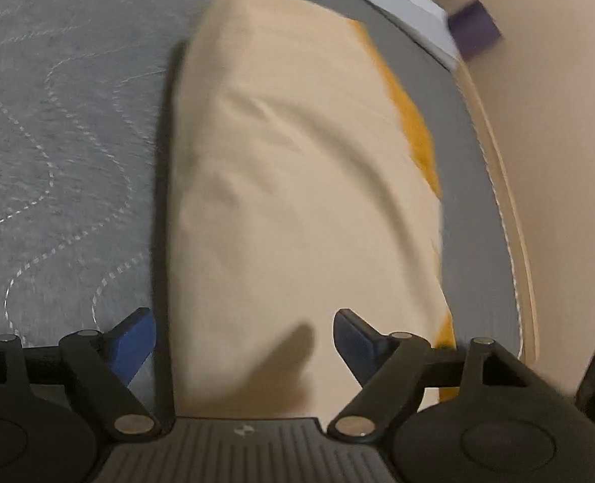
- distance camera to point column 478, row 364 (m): 0.084
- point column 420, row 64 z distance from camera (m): 0.823
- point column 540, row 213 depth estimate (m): 1.166
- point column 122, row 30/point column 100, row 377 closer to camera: point column 100, row 377
